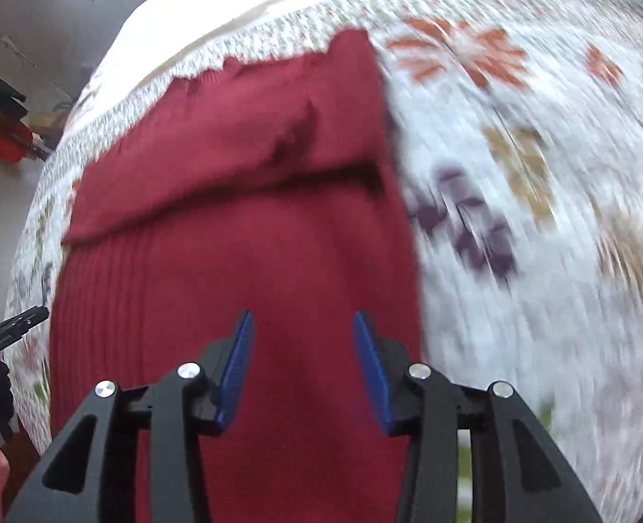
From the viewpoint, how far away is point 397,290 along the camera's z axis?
173mm

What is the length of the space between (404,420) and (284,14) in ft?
1.800

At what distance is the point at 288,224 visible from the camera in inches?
8.57

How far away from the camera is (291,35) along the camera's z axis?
0.330 meters

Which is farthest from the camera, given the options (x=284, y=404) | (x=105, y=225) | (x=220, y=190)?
(x=105, y=225)

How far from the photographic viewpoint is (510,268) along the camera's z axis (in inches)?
6.05

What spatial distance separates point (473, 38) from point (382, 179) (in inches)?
8.49

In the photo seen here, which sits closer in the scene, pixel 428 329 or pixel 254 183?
pixel 428 329

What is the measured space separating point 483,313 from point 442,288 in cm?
3.0

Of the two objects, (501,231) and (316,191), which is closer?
(501,231)

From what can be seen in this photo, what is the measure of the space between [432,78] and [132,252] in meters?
0.351

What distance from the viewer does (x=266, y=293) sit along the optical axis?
0.206 m

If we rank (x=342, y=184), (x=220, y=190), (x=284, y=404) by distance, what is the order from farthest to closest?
(x=220, y=190)
(x=342, y=184)
(x=284, y=404)

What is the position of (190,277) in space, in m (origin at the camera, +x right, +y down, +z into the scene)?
(-0.114, 0.015, 0.233)

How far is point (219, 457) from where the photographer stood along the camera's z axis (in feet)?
0.604

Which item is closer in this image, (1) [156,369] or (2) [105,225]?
(1) [156,369]

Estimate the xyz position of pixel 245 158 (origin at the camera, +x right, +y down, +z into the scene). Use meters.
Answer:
(-0.067, -0.091, 0.238)

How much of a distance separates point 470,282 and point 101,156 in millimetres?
581

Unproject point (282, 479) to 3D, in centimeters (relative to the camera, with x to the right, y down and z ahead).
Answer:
(-2.6, 16.3, 16.9)

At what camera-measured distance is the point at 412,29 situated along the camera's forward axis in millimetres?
229

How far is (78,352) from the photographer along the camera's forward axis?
0.253 metres

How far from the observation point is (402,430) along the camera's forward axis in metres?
0.067

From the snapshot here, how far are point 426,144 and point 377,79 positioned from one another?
0.081m
